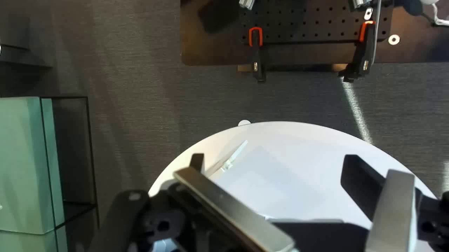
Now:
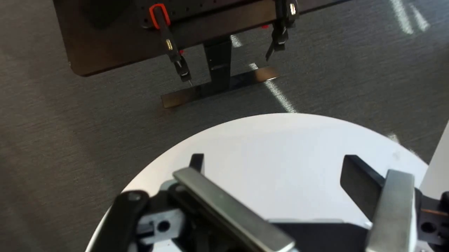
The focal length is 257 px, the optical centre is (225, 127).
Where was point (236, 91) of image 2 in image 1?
[307, 73]
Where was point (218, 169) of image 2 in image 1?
[263, 155]
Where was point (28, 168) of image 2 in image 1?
[121, 87]
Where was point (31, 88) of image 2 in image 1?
[135, 20]
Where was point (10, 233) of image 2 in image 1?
[100, 131]
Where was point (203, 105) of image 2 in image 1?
[272, 77]
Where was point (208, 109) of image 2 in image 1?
[275, 83]
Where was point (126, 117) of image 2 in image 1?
[203, 68]
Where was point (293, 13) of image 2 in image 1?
[364, 69]
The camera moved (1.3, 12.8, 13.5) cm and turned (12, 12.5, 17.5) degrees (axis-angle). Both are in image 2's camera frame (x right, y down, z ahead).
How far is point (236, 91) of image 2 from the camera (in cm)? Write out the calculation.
Match in image 1: (307, 73)
Lens distortion: small
Corrected for the turn = (307, 73) rotated by (-12, -12.5, -17.5) degrees = (237, 116)
Shift in y = 116 - 91 = 25 px
Pixels from centre = 116 - 127 = -11 px
Depth = (focal length * move down - pixels from centre * move ahead) / shift = (257 * 12.8 - (-11) * 13.5) / 25 = (3289.6 - (-148.5)) / 25 = 3438.1 / 25 = 137.5 cm
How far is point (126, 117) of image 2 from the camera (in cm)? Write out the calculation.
Match in image 1: (203, 68)
Lens distortion: small
Corrected for the turn = (203, 68) rotated by (-12, -12.5, -17.5) degrees = (137, 139)
Shift in y = 139 - 117 = 22 px
Pixels from centre = 139 - 127 = 12 px
Depth = (focal length * move down - pixels from centre * move ahead) / shift = (257 * 12.8 - 12 * 13.5) / 22 = (3289.6 - 162) / 22 = 3127.6 / 22 = 142.2 cm
